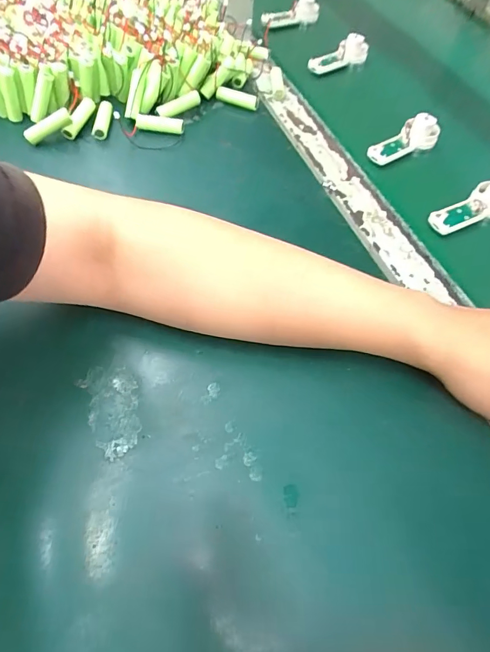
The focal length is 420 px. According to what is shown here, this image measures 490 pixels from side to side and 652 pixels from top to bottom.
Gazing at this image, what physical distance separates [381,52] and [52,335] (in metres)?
0.62

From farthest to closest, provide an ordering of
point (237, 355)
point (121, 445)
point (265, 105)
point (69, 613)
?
point (265, 105) > point (237, 355) > point (121, 445) > point (69, 613)

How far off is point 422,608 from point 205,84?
1.718 ft

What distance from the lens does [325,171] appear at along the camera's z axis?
43.7 centimetres

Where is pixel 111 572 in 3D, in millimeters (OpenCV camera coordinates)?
(-75, 140, 237)

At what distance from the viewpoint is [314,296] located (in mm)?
285

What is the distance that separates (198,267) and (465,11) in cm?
84.7

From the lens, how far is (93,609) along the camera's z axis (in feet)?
0.75

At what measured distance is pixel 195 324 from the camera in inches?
11.94

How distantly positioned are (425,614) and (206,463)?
0.15 metres

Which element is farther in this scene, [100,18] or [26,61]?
[100,18]

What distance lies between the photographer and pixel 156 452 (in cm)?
27.0

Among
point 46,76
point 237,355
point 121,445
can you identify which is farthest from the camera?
point 46,76

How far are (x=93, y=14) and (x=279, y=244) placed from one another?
1.503 feet

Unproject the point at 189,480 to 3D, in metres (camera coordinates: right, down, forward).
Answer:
(-0.035, 0.098, 0.265)

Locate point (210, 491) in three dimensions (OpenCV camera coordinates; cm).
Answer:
(-2.2, 10.4, 26.3)

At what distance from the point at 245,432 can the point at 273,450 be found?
0.072ft

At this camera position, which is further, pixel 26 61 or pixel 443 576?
pixel 26 61

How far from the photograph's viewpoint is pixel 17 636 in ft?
0.72

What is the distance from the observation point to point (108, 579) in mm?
235

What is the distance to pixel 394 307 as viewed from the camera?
0.28 m

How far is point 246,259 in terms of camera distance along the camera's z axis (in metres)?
0.29

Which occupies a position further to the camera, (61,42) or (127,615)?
(61,42)
